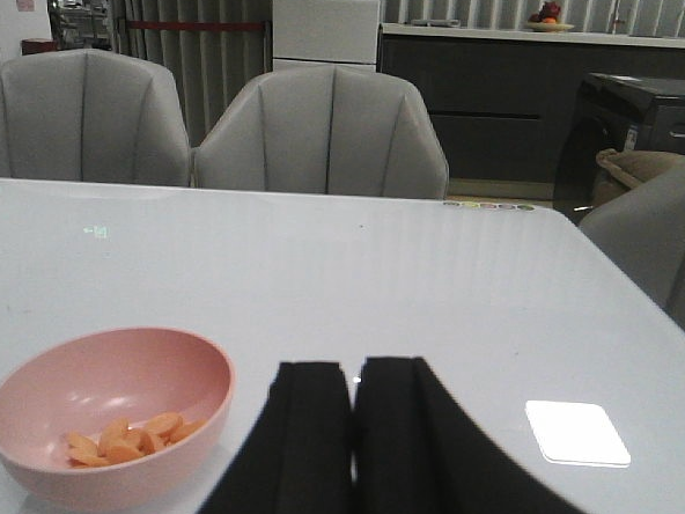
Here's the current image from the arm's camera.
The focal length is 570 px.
> Along the viewing direction, how far away is the spot at column 274, row 271? Don't use digits.
sixty-three centimetres
> Which has more distance from the camera: the spot at column 437, row 440 or the spot at column 402, row 101?
the spot at column 402, row 101
> Identify the one closer to the camera: the spot at column 580, row 359 or the spot at column 300, row 281.
the spot at column 580, row 359
> So how far away from us is the spot at column 595, row 332 in this picture? Don't use digits.
fifty-four centimetres
> Depth reading at the spot at column 635, row 399? Don't use digits.
forty-five centimetres
> distance from the spot at column 595, row 332 to the spot at column 274, row 271? Don't use digits.
thirty-three centimetres
> Find the real distance, not the image one, between the spot at column 300, row 281 and the spot at column 402, row 101. Don't use digits.
sixty-three centimetres
